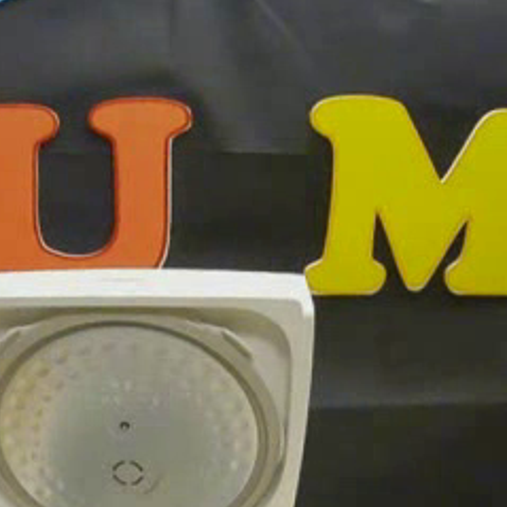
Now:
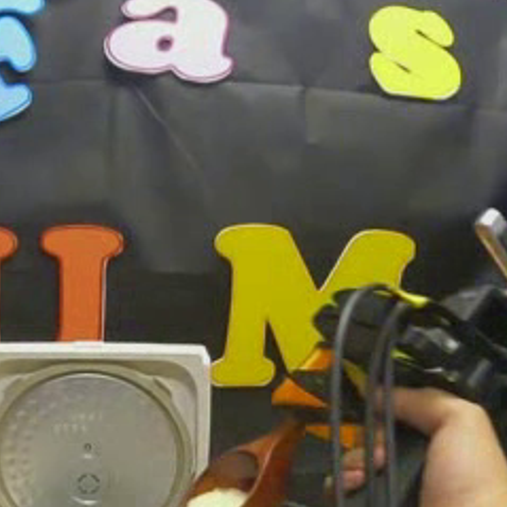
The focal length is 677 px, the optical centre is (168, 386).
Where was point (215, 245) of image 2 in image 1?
[310, 119]
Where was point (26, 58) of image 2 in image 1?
out of view
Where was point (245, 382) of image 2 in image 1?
[351, 290]
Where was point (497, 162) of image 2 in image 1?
out of view
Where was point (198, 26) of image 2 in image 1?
out of view
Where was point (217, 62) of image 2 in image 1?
out of view
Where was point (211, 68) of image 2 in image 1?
out of view
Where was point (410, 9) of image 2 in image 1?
out of view
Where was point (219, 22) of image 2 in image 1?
out of view
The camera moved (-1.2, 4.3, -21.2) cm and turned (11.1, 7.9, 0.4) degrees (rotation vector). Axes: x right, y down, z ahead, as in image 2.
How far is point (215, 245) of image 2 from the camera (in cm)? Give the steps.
Same point in image 1: (310, 119)
Lens distortion: too large to triangulate
Depth by eye ≈ 108.3 cm
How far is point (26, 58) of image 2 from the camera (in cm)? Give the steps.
Same point in image 1: out of view, so can't triangulate
Depth by eye ≈ 105.9 cm
